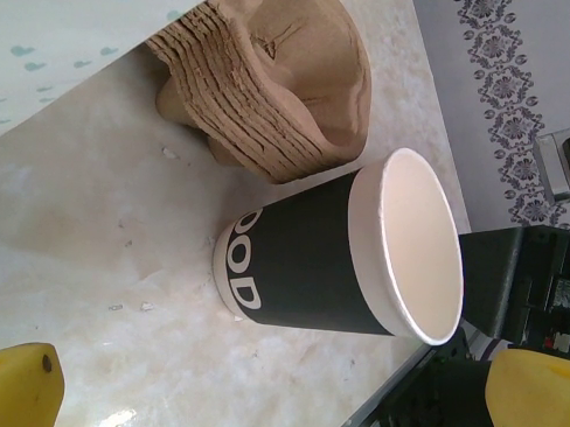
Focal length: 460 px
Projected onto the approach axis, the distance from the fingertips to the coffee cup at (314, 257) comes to 10 cm.
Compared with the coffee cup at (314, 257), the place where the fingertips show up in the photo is lower.
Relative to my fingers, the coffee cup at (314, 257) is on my right.
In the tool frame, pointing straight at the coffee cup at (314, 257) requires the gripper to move down.
